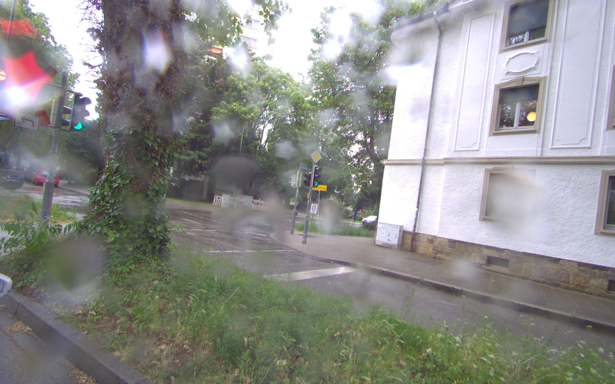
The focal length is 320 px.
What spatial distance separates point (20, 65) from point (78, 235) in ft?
12.0

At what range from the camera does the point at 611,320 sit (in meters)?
6.43

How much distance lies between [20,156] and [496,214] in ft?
275

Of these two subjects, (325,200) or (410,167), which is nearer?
(410,167)

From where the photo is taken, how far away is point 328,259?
10279 mm

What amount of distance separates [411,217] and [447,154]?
2.98 m

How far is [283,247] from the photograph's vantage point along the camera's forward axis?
11392mm

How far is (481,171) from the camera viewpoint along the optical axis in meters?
11.6

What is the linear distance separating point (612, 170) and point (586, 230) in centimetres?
177

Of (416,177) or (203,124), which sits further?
(203,124)

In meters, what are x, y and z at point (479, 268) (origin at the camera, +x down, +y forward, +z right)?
(2.34, 11.25, 6.07)

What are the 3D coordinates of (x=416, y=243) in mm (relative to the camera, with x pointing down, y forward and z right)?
(1740, 13384, 4561)

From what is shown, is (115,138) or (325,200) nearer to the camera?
(115,138)

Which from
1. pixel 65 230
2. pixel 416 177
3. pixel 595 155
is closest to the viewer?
pixel 65 230

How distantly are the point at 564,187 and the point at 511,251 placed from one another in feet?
8.13

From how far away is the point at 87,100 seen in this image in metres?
6.93

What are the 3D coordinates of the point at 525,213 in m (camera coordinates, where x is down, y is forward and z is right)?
(0.43, 10.92, 7.46)

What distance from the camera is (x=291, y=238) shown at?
14509mm

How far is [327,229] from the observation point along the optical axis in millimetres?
17877

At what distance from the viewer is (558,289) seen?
9.35 m

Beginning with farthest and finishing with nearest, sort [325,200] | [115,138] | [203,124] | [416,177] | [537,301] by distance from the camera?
[325,200] > [203,124] > [115,138] > [416,177] > [537,301]

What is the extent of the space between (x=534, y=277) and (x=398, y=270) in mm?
4665

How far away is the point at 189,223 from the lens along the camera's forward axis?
1451cm
